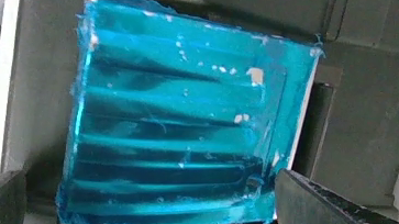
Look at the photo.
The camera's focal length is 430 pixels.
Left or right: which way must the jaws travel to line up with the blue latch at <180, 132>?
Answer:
right
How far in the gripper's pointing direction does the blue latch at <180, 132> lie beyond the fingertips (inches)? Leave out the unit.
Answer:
0.3
